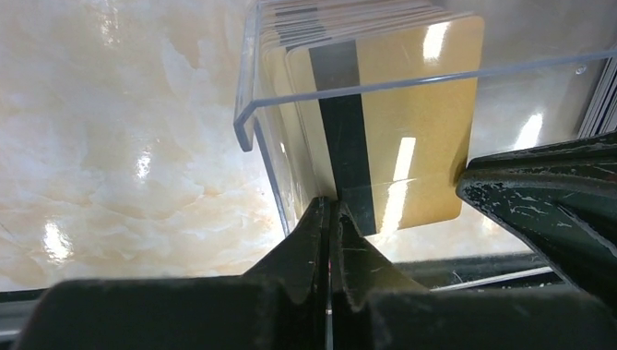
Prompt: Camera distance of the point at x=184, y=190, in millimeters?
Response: 184 mm

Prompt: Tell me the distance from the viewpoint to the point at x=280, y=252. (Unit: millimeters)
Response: 94 mm

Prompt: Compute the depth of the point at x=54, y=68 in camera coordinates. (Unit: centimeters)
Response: 13.8 cm

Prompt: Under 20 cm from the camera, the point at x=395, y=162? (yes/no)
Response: yes

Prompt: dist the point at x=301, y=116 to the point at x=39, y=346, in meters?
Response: 0.097 m

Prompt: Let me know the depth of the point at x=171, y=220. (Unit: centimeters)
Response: 19.7 cm

